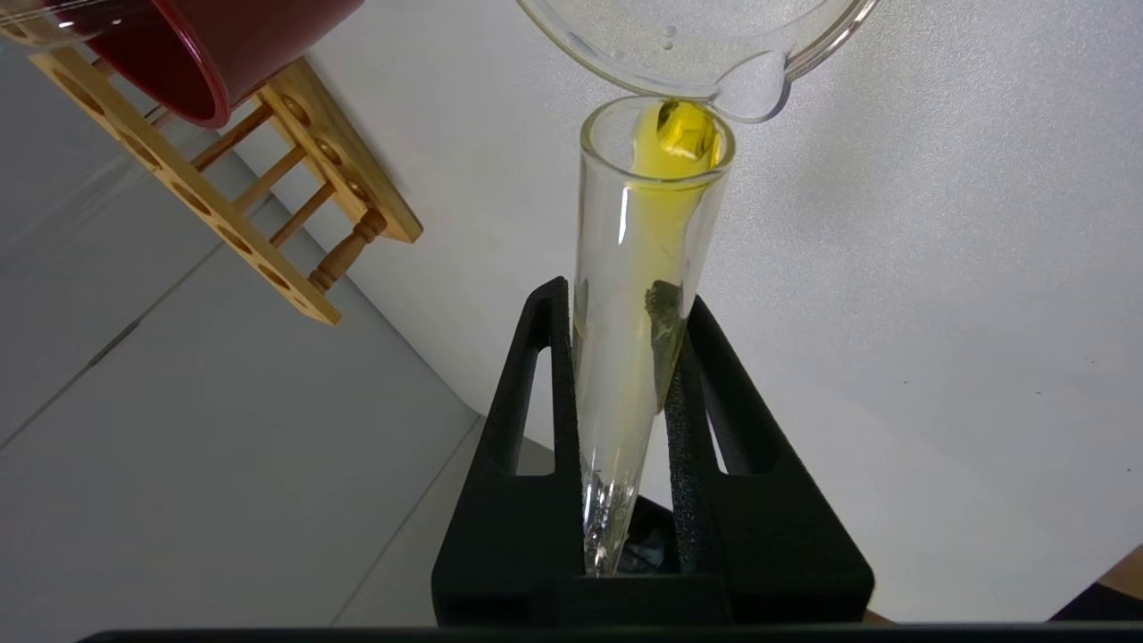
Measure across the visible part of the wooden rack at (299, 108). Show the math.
Actual size ≈ 9.3 cm
Edges: (178, 196), (305, 61)
Size in the image = sqrt((305 - 178)^2 + (196 - 61)^2) = 185 px
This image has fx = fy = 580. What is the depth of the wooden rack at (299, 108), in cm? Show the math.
Depth = focal length * actual size / size in the image = 580 * 9.3 / 185 = 29.2 cm
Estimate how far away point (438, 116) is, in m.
0.268
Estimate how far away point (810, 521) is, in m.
0.073
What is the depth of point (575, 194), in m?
0.255
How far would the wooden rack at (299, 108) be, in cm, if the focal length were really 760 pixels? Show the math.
Depth = focal length * actual size / size in the image = 760 * 9.3 / 185 = 38.2 cm
